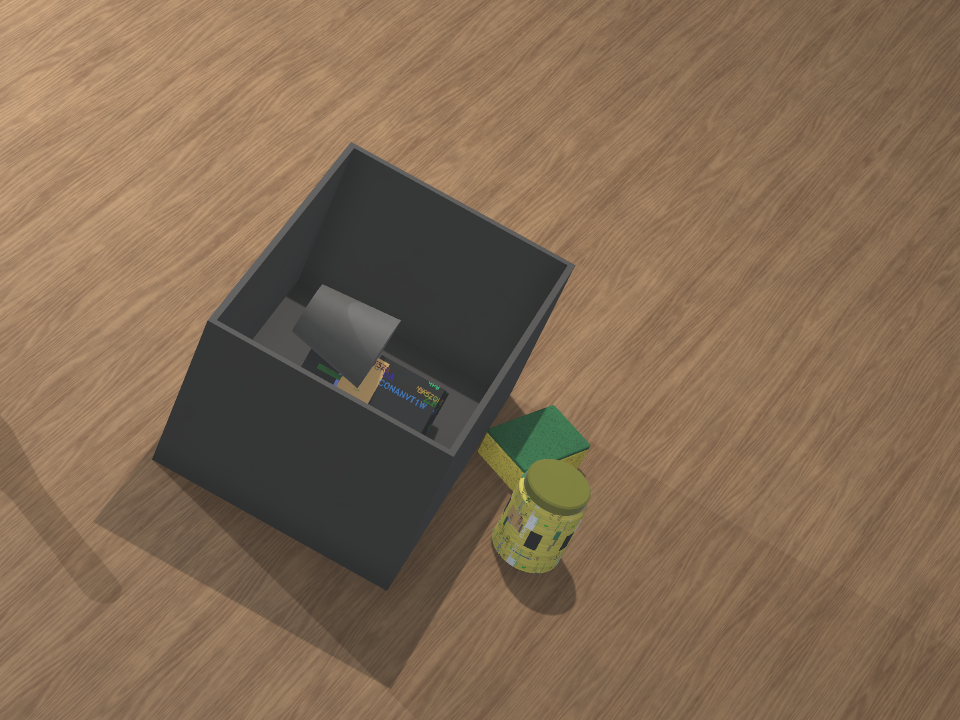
Q: Of the spot at (x=735, y=57) and the spot at (x=335, y=254), which sits deeper in the scene?
A: The spot at (x=735, y=57)
Q: Say how far the sponge near (x=532, y=444) is from the box near (x=388, y=390). Answer in metres.
A: Approximately 0.20 meters
Q: Let me know the depth of the box near (x=388, y=390). Answer in metres.
A: Approximately 3.35 meters
Q: How far does the jar near (x=541, y=516) lie from the point of view of this shot, in metres?
A: Approximately 3.28 meters
Q: Straight-line distance, the spot at (x=888, y=227) to the cup near (x=345, y=332), in metres?
A: Approximately 1.10 meters
Q: Depth check: which is nearer the camera, the spot at (x=888, y=227) or the sponge near (x=532, y=444)?
A: The sponge near (x=532, y=444)
